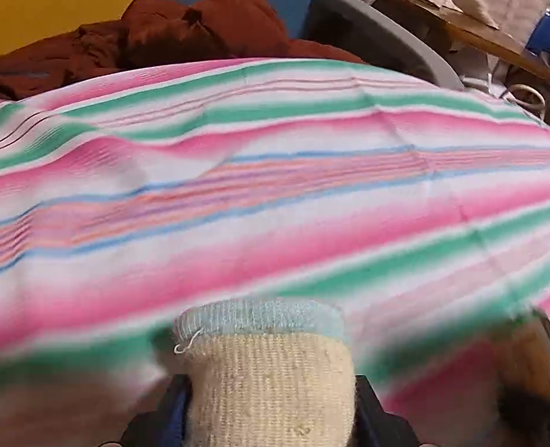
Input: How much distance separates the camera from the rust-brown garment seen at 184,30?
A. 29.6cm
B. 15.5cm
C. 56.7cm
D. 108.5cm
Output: A
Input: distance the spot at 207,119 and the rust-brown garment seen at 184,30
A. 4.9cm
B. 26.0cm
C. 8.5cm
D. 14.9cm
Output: D
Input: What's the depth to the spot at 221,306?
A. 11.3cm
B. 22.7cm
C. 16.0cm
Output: A
